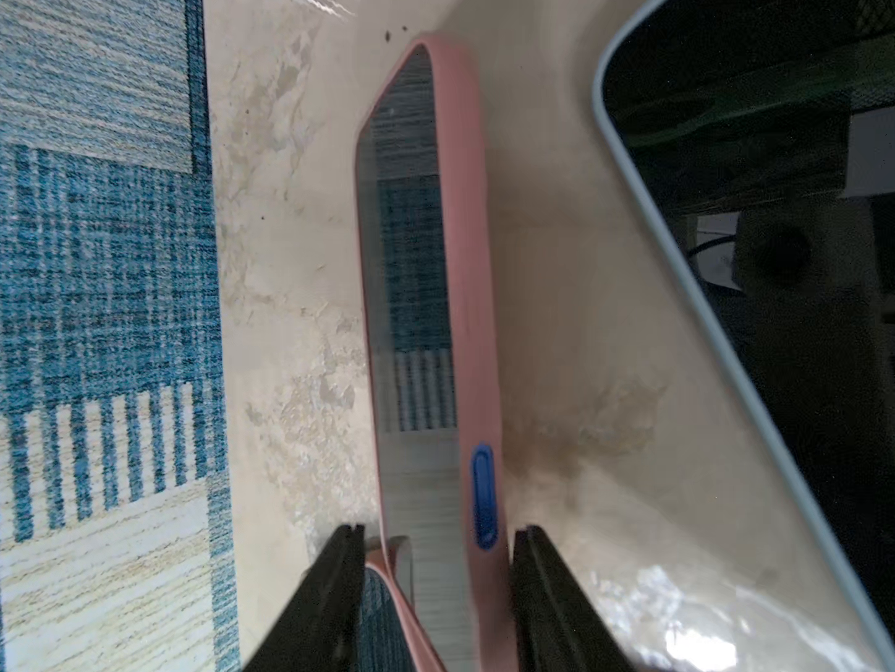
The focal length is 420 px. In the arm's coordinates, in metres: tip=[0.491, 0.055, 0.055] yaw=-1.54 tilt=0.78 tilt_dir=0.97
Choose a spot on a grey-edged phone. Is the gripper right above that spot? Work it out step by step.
Grey-edged phone: at (828, 271)
Going straight down, the gripper lands at: (508, 495)
Error right in the image ≈ 0.066 m
Error up in the image ≈ 0.057 m
Image right, in the arm's axes = (cos(yaw), sin(yaw)) = (cos(-1.54), sin(-1.54)) = (0.031, -1.000)
Image up, in the arm's axes = (-sin(yaw), cos(yaw)) = (1.000, 0.031)
Move = error right × image right + error up × image up = 0.066 × (0.031, -1.000) + 0.057 × (1.000, 0.031) = (0.059, -0.064) m
Target = tip + move = (0.491, 0.055) + (0.059, -0.064) = (0.550, -0.009) m
Length of the move = √(0.059² + (-0.064)²) = 0.087 m
Lined up (within 0.02 m)? 0.087 ≥ 0.02, so no
